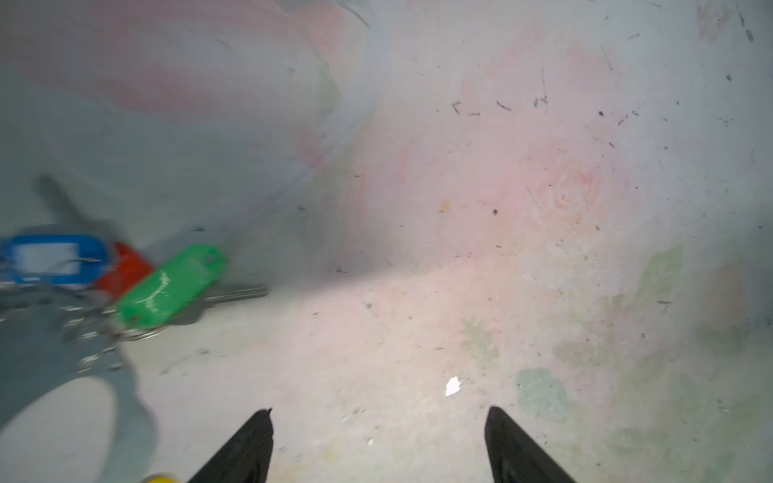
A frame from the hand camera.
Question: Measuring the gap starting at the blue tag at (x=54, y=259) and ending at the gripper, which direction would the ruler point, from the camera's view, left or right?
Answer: Right

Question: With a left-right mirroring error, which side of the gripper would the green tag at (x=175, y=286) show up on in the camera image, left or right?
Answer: Right

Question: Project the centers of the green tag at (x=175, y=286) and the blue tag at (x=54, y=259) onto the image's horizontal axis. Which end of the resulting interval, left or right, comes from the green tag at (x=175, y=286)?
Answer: Right

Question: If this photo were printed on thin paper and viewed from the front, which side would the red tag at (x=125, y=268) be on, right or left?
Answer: Left

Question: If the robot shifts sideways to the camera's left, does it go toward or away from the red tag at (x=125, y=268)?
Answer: Toward

